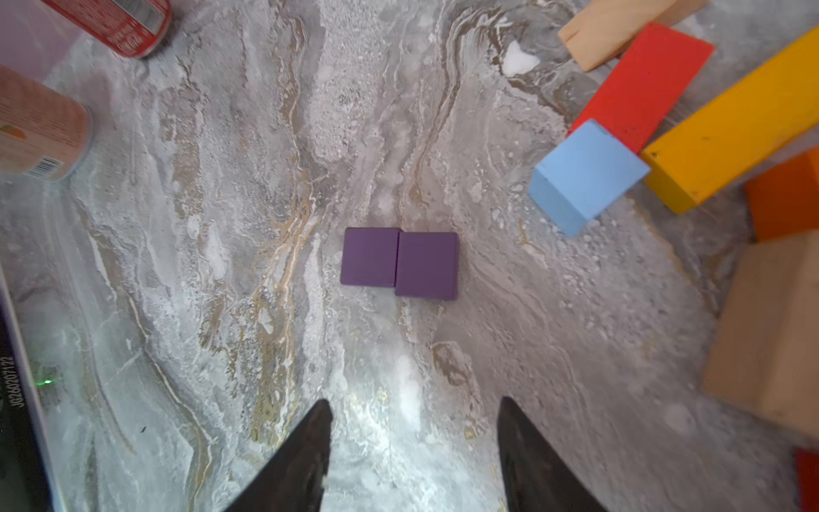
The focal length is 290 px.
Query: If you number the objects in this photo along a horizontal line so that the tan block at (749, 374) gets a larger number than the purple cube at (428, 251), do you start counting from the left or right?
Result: Left.
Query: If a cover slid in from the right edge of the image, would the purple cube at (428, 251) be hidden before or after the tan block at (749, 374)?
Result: After.
